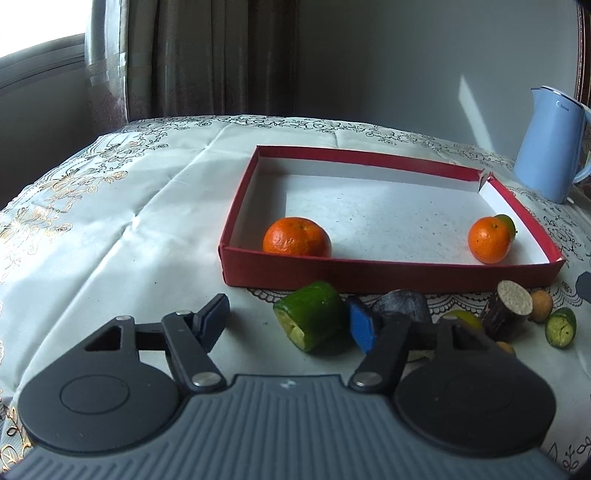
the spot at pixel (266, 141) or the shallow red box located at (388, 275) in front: the shallow red box located at (388, 275)
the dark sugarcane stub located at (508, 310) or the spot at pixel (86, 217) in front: the dark sugarcane stub located at (508, 310)
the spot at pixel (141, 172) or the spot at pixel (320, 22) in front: the spot at pixel (141, 172)
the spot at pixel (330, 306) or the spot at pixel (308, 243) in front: the spot at pixel (330, 306)
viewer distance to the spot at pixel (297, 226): 7.0 in
